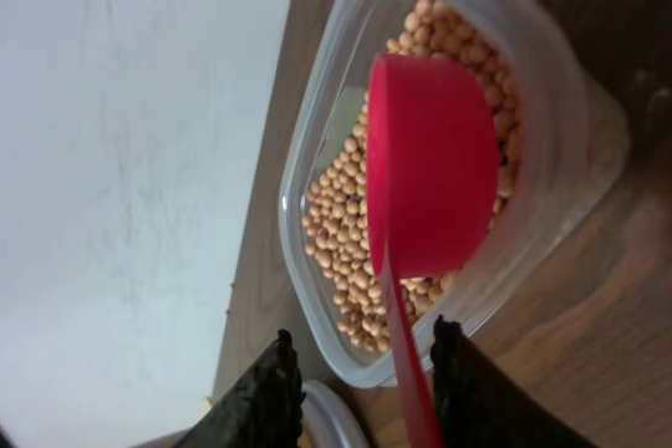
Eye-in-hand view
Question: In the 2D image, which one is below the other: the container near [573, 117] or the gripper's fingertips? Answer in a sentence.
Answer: The gripper's fingertips appear below the container near [573, 117] in the 2D image.

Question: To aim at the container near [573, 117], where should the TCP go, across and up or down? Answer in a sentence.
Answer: The move is 4.8 cm to the right and 5.6 cm up.

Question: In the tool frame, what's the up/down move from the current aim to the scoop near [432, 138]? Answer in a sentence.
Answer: Shift 4.7 cm up to line up.

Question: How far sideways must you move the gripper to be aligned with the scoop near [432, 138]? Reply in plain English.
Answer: 2.1 cm to the right to line up with the scoop near [432, 138].

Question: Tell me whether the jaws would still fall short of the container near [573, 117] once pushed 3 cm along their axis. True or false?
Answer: false

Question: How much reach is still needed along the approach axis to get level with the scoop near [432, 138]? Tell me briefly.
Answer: Estimated 3.1 cm.

